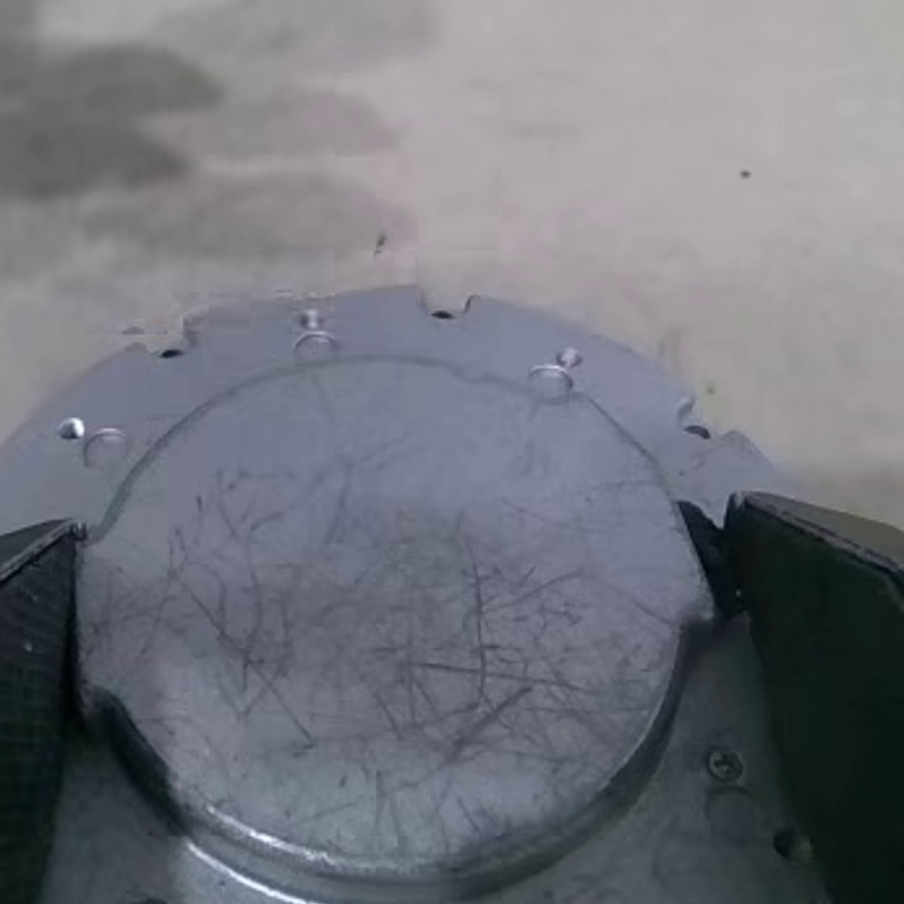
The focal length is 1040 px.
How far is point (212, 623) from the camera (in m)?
0.093
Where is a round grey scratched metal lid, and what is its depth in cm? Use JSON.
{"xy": [424, 811], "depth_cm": 8.2}
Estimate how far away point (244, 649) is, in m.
0.091
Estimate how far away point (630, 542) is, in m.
0.097
